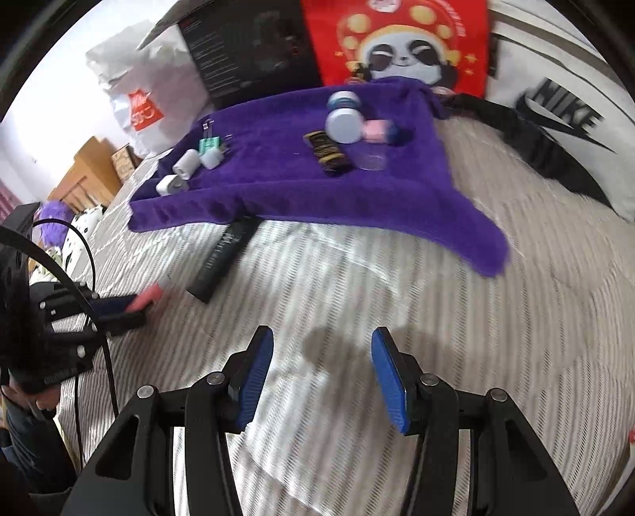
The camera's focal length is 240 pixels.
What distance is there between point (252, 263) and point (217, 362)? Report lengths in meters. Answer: Around 0.077 meters.
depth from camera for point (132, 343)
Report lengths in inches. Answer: Around 6.5 inches.
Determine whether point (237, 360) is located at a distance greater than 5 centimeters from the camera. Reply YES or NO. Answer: YES.
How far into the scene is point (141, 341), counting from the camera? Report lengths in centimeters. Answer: Around 16.5 centimeters.
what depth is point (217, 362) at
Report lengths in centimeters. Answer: Around 14.3 centimeters.
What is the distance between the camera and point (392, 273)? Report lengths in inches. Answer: Around 5.9 inches.
